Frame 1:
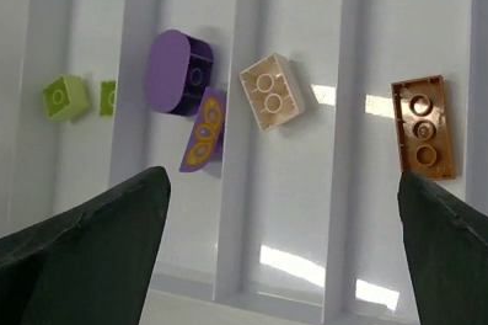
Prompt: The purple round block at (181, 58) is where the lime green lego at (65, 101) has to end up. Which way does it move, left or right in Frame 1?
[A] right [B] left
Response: A

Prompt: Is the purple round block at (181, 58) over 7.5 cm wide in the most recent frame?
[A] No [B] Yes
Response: A

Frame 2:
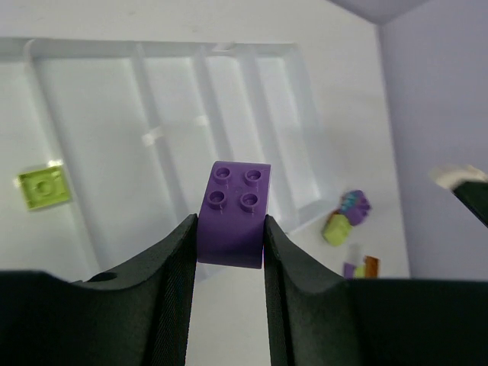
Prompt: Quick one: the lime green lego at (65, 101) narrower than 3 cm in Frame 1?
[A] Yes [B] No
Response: B

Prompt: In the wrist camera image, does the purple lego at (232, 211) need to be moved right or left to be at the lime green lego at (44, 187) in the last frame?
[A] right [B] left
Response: B

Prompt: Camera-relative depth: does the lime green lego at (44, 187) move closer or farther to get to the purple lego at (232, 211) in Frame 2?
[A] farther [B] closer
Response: B

